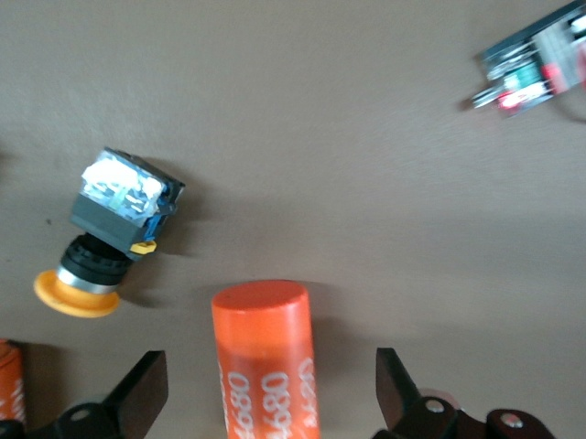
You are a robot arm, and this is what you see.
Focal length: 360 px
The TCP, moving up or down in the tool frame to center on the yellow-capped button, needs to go 59 mm up.
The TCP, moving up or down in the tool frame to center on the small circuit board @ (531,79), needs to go 130 mm up.
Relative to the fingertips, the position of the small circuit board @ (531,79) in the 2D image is higher.
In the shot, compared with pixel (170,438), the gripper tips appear higher.
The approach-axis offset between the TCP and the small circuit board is 13 mm.
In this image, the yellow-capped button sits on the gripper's left.
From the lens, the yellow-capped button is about 165 mm away.
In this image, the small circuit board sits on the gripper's right.
